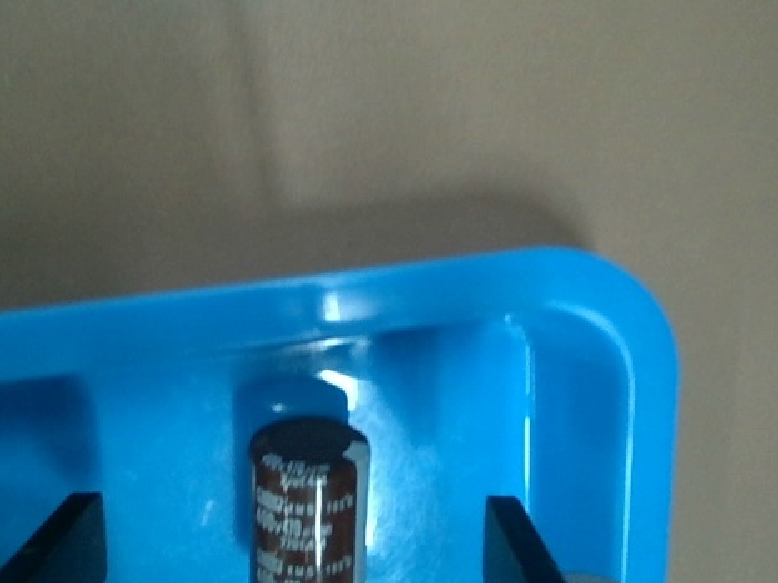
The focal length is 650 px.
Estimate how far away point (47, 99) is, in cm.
14.3
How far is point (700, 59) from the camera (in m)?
0.166
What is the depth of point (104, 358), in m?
0.128
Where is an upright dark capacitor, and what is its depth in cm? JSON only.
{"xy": [310, 523], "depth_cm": 14.6}
